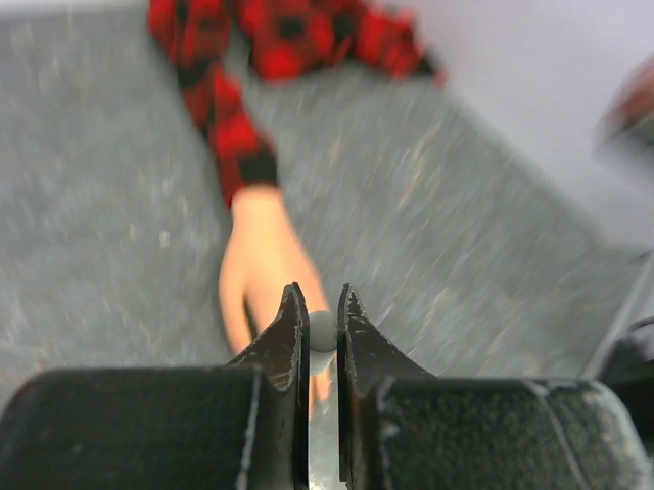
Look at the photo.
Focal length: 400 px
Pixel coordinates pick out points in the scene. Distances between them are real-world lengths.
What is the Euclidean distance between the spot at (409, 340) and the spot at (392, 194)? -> 7.1 in
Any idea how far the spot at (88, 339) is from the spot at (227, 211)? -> 6.4 in
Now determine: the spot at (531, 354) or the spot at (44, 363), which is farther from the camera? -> The spot at (531, 354)
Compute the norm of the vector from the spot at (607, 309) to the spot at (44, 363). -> 22.6 in
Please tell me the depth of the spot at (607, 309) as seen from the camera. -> 19.0 in
